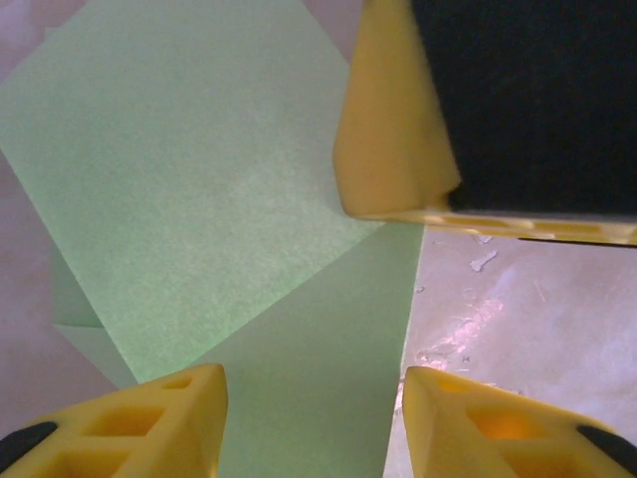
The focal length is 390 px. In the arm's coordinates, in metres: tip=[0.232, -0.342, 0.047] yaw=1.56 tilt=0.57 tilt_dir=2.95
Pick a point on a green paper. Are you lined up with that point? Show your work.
Green paper: at (313, 367)
Spot straight below the gripper: (313, 381)
Error right in the image ≈ 0.000 m
Error up in the image ≈ 0.003 m
Image right, in the arm's axes = (cos(yaw), sin(yaw)) = (cos(1.56), sin(1.56)) = (0.011, 1.000)
Image up, in the arm's axes = (-sin(yaw), cos(yaw)) = (-1.000, 0.011)
Move = error right × image right + error up × image up = 0.000 × (0.011, 1.000) + 0.003 × (-1.000, 0.011) = (-0.003, 0.000) m
New position = tip + move = (0.232, -0.342) + (-0.003, 0.000) = (0.229, -0.342) m
Length of the move = √((-0.003)² + 0.000²) = 0.003 m
Lined up (within 0.02 m)? 0.003 < 0.02, so yes
